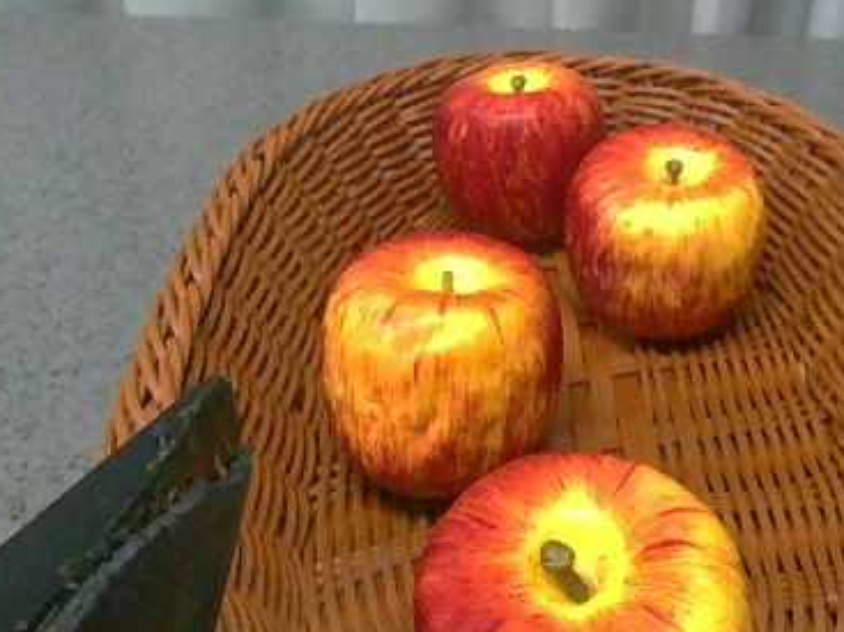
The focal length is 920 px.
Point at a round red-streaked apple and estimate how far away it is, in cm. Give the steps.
Position in the image: (582, 591)
Edges: (415, 590), (748, 590)
Size in the image = 748 − 415 = 333 px
Physical size ≈ 6.4 cm
Distance = focal length × physical size ÷ size in the image = 920 × 6.4 ÷ 333 = 17.7 cm
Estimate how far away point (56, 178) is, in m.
0.448
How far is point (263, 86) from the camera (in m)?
0.552
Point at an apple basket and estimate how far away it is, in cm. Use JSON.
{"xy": [833, 421], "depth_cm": 29.6}
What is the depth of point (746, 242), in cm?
30.5
